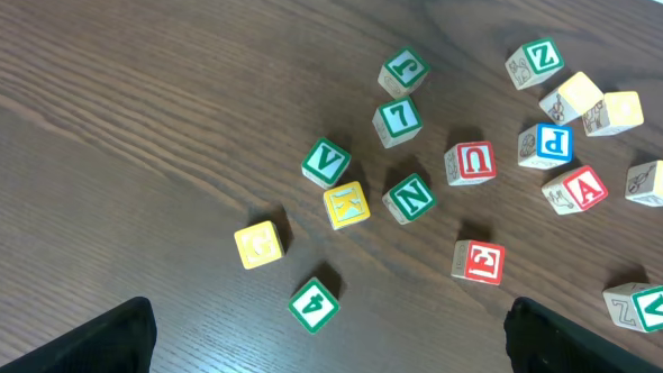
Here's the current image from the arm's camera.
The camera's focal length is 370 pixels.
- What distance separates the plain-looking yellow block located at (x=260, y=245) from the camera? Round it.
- 28 cm
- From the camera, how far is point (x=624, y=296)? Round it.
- 29 cm
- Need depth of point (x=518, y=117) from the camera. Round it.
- 34 cm
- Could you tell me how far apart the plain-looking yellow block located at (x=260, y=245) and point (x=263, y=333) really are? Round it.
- 8 cm
